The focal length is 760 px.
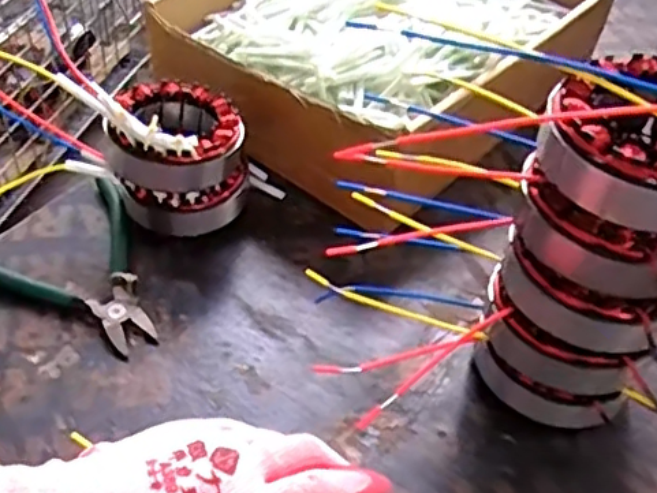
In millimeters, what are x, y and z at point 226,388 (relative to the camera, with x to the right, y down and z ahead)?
(-59, 81, 436)

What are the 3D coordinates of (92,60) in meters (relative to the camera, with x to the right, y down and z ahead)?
(-0.421, -0.331, 1.324)

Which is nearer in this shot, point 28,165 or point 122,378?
point 122,378

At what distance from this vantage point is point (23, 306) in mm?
466

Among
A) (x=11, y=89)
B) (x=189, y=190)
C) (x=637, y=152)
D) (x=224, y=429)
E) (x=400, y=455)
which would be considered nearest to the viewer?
(x=637, y=152)

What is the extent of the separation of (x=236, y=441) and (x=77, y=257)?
0.220m

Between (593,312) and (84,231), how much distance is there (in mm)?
322

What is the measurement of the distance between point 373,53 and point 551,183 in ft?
0.762

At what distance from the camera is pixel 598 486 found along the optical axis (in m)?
0.413

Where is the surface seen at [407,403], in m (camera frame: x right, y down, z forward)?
(0.044, 0.088, 0.438)

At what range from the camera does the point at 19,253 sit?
48.7 cm

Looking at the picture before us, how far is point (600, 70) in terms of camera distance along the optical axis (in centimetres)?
33.9

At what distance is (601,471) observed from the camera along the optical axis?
0.419 m

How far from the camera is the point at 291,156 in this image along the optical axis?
0.560 meters

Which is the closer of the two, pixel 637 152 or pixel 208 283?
pixel 637 152

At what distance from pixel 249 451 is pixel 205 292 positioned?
180mm

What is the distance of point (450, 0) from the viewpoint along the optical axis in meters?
0.597

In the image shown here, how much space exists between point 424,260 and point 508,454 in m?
0.139

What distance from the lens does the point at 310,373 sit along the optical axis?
44.7 cm

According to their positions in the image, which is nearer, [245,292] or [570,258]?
[570,258]

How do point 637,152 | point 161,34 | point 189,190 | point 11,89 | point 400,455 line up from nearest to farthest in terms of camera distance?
1. point 637,152
2. point 400,455
3. point 189,190
4. point 161,34
5. point 11,89

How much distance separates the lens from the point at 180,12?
0.571m

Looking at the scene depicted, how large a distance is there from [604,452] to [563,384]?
54mm
